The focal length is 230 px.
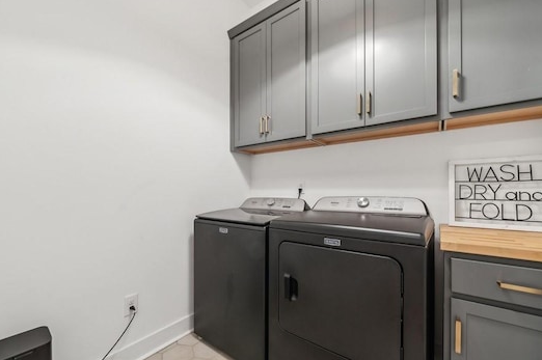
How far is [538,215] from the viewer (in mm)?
1228

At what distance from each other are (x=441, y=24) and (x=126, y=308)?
2.36 m

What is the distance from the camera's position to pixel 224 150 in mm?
2058

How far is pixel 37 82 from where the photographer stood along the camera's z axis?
1038mm

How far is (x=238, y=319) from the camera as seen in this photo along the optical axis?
4.57ft

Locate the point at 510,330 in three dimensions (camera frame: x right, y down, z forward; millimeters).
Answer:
(856, 546, 886)

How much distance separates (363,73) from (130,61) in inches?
57.1

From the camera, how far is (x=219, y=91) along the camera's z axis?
2020mm

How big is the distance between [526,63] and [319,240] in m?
1.16

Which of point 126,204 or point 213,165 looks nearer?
point 126,204

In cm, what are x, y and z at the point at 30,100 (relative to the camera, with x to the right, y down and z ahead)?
(-115, -38, 102)

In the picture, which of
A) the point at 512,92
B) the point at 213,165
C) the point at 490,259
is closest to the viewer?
the point at 490,259

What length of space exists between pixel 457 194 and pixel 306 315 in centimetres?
111

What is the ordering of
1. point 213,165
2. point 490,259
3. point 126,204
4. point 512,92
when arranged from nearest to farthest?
point 490,259 → point 512,92 → point 126,204 → point 213,165

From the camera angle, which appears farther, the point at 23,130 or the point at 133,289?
the point at 133,289

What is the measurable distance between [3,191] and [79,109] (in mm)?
518

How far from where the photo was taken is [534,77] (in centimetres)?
105

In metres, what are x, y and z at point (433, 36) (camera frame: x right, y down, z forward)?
(0.81, -0.72, 1.23)

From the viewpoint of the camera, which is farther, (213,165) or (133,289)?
(213,165)

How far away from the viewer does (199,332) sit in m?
1.60

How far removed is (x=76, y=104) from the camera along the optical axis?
1165mm

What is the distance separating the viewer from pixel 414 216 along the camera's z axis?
1437mm

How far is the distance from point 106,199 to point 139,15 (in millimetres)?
1206
